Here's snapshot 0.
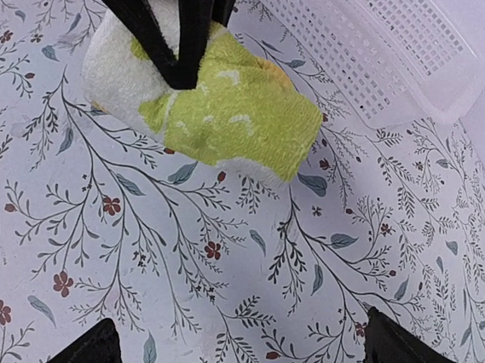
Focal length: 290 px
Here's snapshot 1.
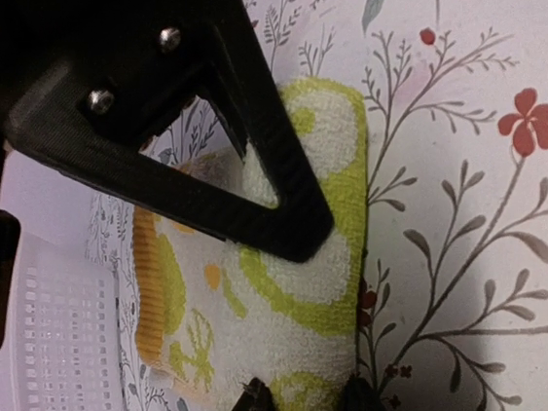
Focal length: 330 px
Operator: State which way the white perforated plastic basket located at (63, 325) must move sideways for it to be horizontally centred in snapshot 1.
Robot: right
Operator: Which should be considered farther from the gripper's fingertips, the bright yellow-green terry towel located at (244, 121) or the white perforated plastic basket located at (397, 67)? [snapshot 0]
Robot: white perforated plastic basket
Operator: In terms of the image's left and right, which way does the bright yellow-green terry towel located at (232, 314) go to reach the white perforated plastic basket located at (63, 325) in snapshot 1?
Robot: left
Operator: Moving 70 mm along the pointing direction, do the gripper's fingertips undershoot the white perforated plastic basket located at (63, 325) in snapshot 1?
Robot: yes
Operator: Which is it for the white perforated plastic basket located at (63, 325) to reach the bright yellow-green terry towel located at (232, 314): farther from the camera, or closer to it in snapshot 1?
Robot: closer
